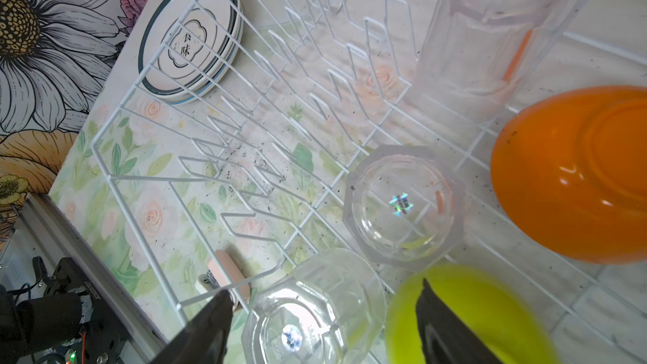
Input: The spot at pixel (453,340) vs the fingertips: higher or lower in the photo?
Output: In the photo, the spot at pixel (453,340) appears lower than the fingertips.
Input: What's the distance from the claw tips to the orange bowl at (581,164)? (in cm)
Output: I estimate 16.9 cm.
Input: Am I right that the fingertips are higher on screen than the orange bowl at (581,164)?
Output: No.
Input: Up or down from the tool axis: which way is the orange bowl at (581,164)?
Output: Shift up.
